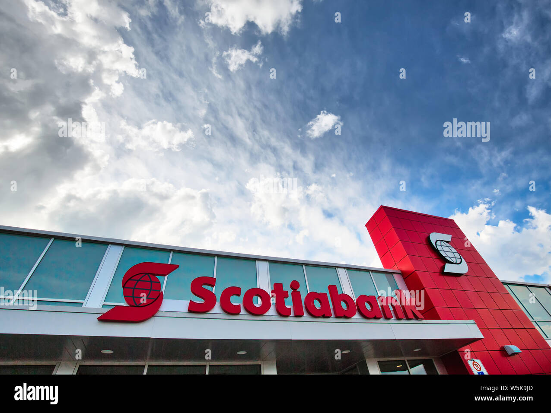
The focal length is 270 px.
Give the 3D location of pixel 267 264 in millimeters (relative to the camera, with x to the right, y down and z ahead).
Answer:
(-353, 2650, 12159)

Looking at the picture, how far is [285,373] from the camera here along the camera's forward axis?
10.4m

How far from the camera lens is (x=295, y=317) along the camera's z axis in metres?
8.77

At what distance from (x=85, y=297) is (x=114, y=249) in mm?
2024

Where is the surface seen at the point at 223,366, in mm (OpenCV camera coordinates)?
(-1794, 5535, 9262)

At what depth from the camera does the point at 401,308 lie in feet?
33.8

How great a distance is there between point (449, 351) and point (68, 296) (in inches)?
569

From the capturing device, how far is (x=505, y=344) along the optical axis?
1221cm

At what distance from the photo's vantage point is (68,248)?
31.4ft

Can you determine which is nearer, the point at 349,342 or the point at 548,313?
the point at 349,342

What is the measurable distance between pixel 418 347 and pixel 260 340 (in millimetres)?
6682

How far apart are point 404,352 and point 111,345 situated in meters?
10.5

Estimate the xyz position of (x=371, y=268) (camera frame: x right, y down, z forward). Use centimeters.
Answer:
(506, 329, 1418)

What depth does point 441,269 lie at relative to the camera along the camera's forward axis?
14.5 m

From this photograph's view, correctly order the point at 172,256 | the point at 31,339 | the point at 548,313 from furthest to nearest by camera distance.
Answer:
the point at 548,313 → the point at 172,256 → the point at 31,339

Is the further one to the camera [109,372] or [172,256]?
[172,256]

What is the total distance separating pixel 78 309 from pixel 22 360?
264 centimetres

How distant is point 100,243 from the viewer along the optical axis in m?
10.1

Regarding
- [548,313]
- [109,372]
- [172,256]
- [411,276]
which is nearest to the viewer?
[109,372]

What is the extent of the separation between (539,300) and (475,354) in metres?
10.6

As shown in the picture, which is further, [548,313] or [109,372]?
[548,313]

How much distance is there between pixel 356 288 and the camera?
13.2 metres

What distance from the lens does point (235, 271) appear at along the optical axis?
1131 cm
